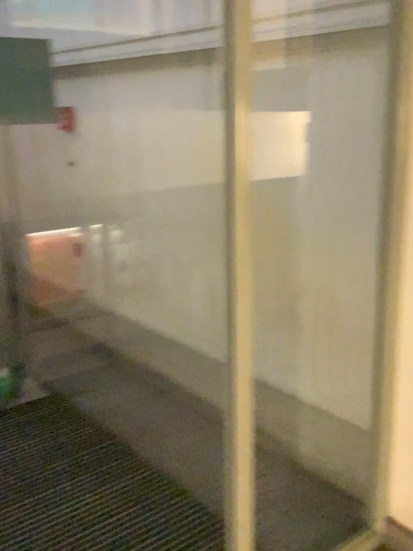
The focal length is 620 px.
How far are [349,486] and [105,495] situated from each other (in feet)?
3.19

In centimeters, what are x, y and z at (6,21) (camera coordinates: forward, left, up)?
(442, 143, 182)

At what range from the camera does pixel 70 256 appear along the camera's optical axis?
4.38 m

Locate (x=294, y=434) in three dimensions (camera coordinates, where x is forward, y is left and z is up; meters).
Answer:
(2.74, -0.39, -0.70)

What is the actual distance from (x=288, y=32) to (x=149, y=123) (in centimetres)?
115

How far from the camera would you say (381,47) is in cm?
202

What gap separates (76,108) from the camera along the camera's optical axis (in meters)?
3.84

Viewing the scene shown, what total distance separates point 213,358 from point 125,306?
0.86 meters

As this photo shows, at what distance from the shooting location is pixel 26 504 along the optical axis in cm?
245

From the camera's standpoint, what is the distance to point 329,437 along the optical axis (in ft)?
8.42

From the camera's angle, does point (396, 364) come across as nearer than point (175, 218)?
Yes

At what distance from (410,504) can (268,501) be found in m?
0.56

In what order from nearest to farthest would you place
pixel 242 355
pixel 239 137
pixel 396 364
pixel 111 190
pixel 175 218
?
1. pixel 239 137
2. pixel 242 355
3. pixel 396 364
4. pixel 175 218
5. pixel 111 190

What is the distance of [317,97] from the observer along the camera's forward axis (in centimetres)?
229

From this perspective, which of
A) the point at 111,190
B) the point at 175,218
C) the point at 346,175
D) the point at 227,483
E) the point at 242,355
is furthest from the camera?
the point at 111,190

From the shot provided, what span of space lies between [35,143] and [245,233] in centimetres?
331

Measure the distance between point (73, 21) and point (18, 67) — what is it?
0.88 metres

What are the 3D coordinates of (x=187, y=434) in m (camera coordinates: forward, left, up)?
(2.90, 0.09, -0.73)

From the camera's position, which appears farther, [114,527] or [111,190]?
[111,190]

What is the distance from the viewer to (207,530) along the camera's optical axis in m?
2.26

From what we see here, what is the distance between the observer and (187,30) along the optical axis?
2.80m

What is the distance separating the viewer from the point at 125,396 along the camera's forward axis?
10.8 ft

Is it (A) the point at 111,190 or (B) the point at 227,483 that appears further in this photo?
(A) the point at 111,190
